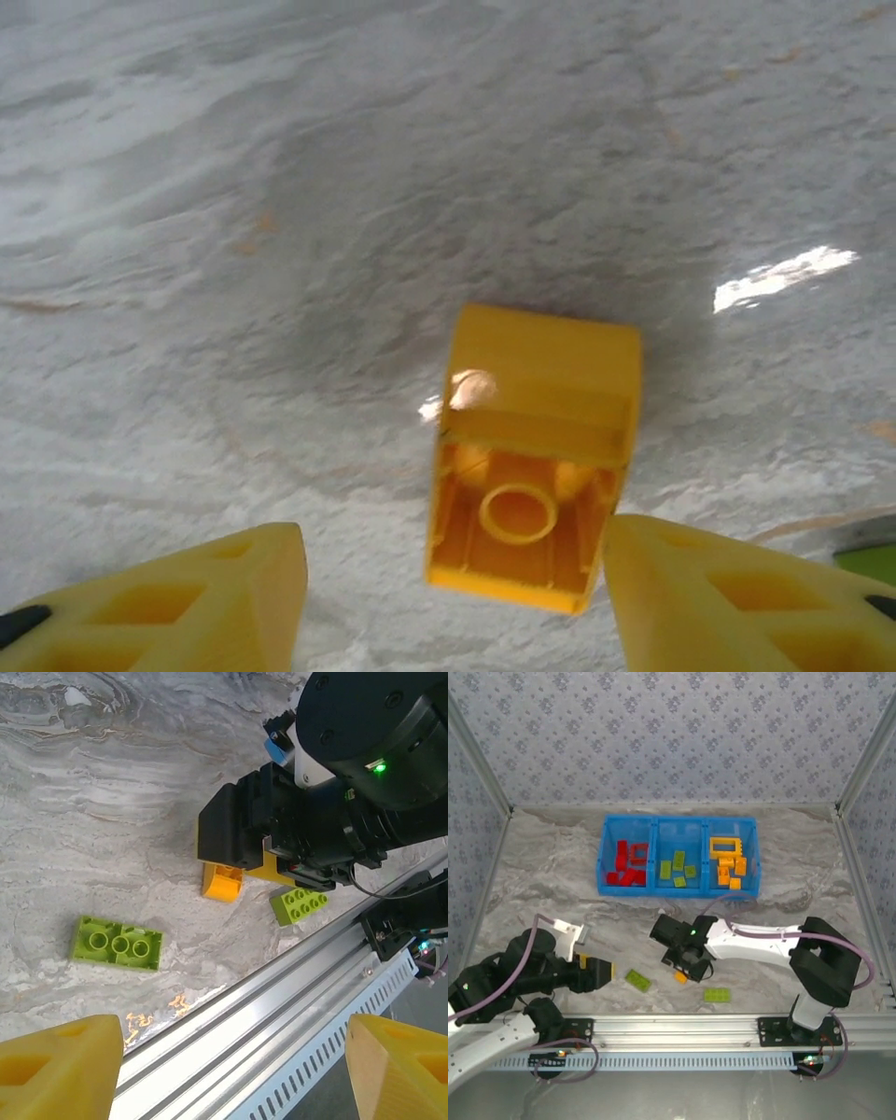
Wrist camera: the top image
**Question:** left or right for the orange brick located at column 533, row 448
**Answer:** right

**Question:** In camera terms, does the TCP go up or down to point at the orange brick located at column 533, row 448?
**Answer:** up

